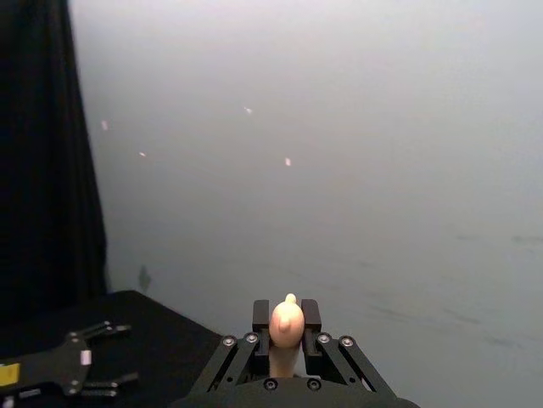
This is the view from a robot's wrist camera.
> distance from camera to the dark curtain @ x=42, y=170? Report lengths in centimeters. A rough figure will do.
~91 cm
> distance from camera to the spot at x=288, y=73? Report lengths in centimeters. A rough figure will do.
~50 cm
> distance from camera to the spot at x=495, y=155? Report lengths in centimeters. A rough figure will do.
~34 cm
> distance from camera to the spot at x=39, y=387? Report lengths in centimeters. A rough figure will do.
~37 cm
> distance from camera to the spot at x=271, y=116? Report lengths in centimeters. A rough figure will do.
~53 cm
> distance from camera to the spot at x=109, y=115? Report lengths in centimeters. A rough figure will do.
~87 cm
